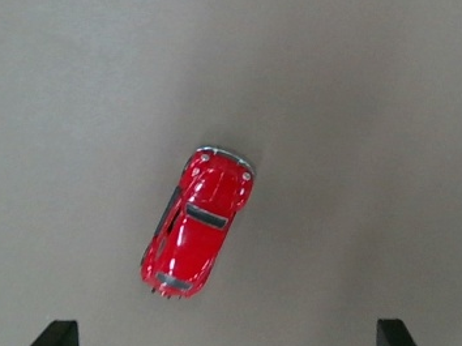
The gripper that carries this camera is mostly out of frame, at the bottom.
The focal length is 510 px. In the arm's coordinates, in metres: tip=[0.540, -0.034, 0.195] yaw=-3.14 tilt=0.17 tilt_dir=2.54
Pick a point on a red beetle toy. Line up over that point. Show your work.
Red beetle toy: pixel (200, 222)
Spot straight below the gripper: (207, 183)
Gap right in the picture ≈ -0.006 m
Gap up in the picture ≈ -0.026 m
Picture right, in the arm's axes = (cos(yaw), sin(yaw)) = (cos(-3.14), sin(-3.14)) = (-1.000, -0.002)
Picture up, in the arm's axes = (-sin(yaw), cos(yaw)) = (0.002, -1.000)
Move = gap right × picture right + gap up × picture up = -0.006 × (-1.000, -0.002) + (-0.026) × (0.002, -1.000) = (0.006, 0.026) m
Target = tip + move = (0.540, -0.034) + (0.006, 0.026) = (0.546, -0.008) m
Length of the move = √(0.006² + 0.026²) = 0.027 m
Lined up to begin with (within 0.02 m)? 0.027 ≥ 0.02, so no
